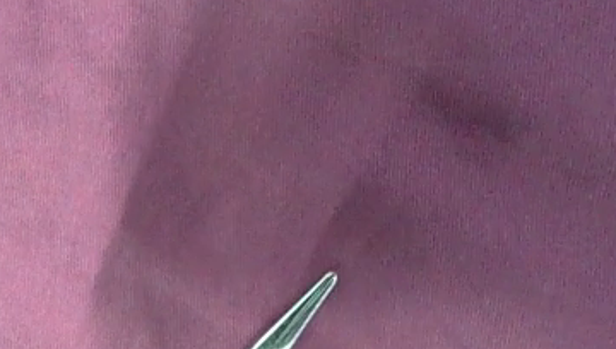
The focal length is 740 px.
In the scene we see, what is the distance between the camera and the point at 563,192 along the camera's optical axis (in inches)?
5.95

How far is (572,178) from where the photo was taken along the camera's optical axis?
0.493ft

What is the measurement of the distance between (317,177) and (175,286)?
0.039 m

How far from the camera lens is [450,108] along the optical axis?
0.149m

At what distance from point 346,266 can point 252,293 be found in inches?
0.82

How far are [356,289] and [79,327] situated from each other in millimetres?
64

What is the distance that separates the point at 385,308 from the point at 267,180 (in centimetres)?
3.6

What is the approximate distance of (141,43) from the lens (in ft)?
0.493

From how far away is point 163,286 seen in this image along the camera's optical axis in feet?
0.525

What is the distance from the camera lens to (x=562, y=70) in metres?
0.147

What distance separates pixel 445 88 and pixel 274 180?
0.120ft

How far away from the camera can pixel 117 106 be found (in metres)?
0.153

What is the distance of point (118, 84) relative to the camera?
0.152m

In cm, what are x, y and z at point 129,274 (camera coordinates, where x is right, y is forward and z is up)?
(-4.0, 16.0, -2.2)

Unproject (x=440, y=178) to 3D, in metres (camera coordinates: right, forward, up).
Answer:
(0.025, 0.152, -0.001)

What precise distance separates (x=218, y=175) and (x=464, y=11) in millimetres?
55

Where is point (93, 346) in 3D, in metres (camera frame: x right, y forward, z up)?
(-0.050, 0.164, -0.040)

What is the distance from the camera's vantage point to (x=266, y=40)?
5.85 inches
